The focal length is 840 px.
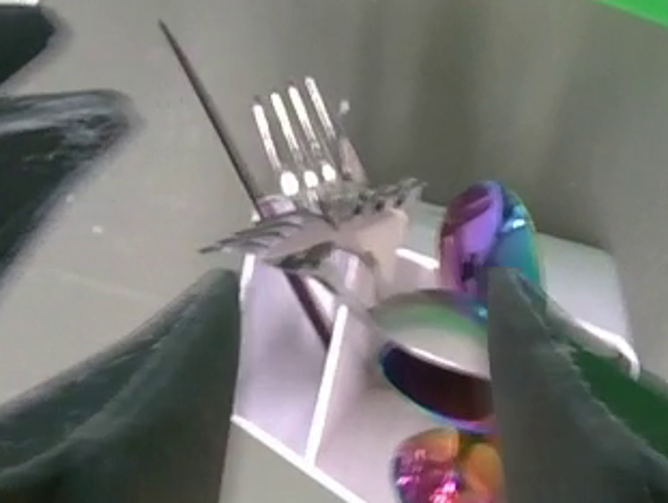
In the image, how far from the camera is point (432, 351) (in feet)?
0.655

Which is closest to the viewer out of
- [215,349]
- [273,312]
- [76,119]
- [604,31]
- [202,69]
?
[215,349]

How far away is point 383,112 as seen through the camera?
38.4 centimetres

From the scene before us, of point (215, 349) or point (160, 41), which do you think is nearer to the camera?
point (215, 349)

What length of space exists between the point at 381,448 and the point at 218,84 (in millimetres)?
192

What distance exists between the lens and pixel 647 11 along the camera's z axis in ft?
0.855

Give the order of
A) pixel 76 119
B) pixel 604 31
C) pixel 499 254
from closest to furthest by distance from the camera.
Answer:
pixel 76 119, pixel 499 254, pixel 604 31

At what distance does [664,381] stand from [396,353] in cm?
20.9

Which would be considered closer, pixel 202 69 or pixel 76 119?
pixel 76 119

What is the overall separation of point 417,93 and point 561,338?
282 millimetres

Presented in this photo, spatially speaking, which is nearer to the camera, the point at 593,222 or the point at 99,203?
the point at 593,222

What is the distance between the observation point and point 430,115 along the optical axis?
1.238 ft

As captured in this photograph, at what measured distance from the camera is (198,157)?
0.418m

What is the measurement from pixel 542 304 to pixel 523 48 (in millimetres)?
260

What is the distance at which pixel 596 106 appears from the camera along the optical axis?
354 mm

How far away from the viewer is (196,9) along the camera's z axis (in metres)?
0.402

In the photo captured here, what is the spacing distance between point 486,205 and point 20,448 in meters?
0.151

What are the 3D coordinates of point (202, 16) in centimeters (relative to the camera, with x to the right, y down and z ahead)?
(-6.3, -11.4, 40.1)

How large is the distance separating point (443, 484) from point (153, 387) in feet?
0.560

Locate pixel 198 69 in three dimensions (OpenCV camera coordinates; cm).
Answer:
(-6.6, -8.9, 40.8)

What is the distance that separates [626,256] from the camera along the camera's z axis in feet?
1.193

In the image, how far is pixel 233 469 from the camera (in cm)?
44.7

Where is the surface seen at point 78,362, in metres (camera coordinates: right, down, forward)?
(-0.135, 0.058, 0.463)
